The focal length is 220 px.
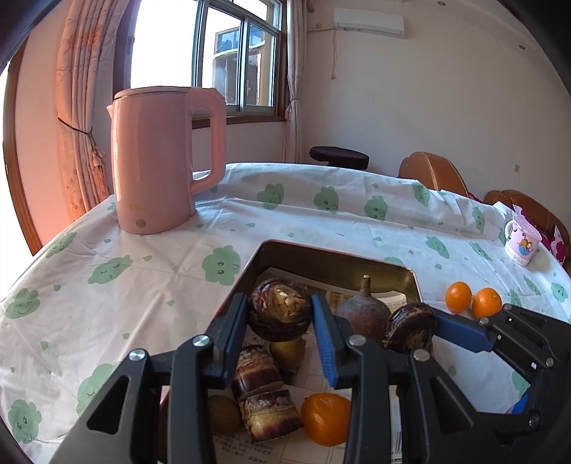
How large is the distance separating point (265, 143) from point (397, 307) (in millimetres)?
1972

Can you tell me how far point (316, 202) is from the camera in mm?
367

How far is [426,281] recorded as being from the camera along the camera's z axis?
226mm

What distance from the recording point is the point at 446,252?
285 mm

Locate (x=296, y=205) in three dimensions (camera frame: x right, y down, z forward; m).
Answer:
(0.028, -0.065, 0.362)

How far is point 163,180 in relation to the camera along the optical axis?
26.7 centimetres

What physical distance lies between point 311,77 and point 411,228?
2.438 meters

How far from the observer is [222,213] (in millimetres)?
338

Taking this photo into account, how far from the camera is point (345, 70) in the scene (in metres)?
1.744

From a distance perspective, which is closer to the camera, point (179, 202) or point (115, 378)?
point (115, 378)

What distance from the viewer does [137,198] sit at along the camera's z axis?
25.8 cm

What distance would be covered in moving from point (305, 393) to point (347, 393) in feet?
0.101

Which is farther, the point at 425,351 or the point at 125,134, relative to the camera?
the point at 125,134

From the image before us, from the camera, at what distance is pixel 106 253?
0.233m

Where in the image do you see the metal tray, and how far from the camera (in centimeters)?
(332, 255), 19.6 centimeters

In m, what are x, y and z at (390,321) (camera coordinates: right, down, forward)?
(0.066, 0.045, 0.112)

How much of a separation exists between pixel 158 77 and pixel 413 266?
1.375 m

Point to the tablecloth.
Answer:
(125, 278)

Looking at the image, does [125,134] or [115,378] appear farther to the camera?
[125,134]
